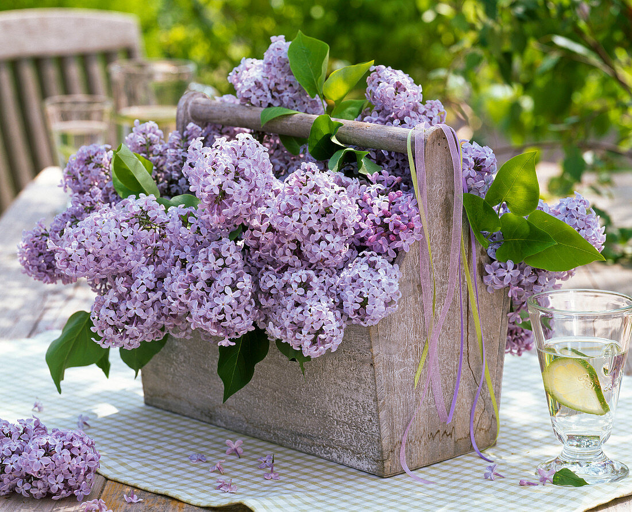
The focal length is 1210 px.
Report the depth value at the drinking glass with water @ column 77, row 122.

~162.0 cm

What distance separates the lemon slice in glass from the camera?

~89.4 cm

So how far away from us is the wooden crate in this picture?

~90.6 cm

